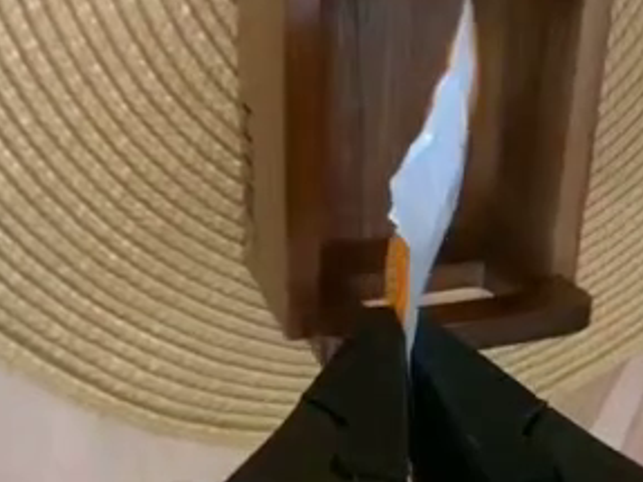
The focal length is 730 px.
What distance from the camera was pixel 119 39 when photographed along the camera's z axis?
0.18m

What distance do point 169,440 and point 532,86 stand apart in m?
0.15

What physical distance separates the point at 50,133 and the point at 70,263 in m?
0.04

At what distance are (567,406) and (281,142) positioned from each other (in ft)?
0.60

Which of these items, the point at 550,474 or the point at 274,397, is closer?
the point at 550,474

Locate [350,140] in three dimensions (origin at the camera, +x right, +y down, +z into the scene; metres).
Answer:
(0.008, -0.027, 0.196)

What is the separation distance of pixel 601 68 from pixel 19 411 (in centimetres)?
18.4

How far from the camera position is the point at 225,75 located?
194 mm

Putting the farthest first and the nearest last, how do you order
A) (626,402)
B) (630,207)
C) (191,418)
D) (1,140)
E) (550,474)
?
(626,402) > (630,207) > (191,418) > (1,140) > (550,474)

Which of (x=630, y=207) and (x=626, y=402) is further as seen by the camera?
(x=626, y=402)

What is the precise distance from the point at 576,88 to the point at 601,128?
0.07 m

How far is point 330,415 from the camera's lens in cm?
7.3

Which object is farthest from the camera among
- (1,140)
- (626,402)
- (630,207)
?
(626,402)

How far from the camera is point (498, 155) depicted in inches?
7.59

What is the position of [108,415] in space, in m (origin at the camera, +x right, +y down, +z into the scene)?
(-0.064, 0.052, 0.221)

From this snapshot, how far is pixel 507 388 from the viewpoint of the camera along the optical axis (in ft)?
0.26

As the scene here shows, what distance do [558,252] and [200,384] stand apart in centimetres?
11.4

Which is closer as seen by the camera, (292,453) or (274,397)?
(292,453)

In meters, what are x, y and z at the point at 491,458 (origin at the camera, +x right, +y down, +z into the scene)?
(0.015, 0.020, 0.065)

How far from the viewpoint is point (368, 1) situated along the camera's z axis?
18.6cm

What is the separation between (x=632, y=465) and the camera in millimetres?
63

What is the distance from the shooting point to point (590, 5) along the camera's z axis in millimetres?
165

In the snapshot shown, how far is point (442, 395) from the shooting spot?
0.257 ft
